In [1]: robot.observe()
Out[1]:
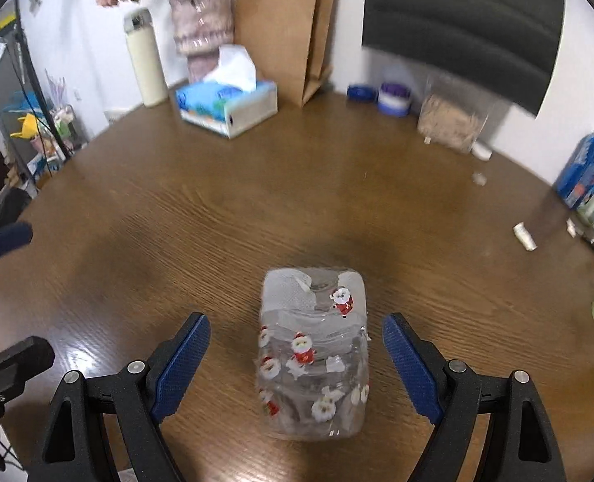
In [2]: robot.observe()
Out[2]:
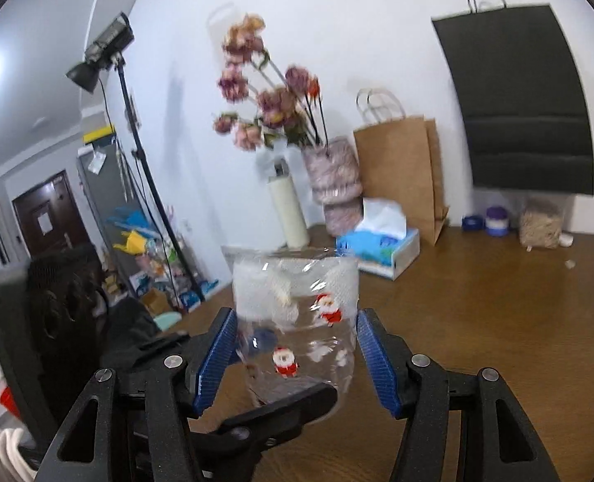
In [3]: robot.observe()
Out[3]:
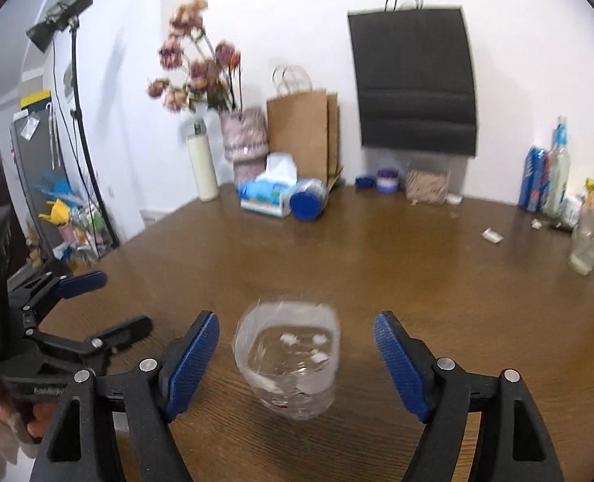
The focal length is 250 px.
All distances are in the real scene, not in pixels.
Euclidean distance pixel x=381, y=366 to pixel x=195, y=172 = 66 centimetres
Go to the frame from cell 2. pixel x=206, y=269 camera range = 174 centimetres
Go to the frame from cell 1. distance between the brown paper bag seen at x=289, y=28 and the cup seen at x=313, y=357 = 44 centimetres
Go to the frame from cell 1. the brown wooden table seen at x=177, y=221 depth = 24 centimetres
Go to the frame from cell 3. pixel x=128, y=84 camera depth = 85 centimetres
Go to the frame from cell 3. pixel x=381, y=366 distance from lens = 21 centimetres
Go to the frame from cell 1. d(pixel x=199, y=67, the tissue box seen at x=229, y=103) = 25 centimetres
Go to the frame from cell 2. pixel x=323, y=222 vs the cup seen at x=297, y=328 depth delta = 69 centimetres
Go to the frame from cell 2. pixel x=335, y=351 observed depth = 11 centimetres
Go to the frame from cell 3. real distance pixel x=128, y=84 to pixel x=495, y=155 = 147 centimetres
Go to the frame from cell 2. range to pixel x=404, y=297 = 37 centimetres
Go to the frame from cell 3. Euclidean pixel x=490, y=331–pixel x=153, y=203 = 140 centimetres
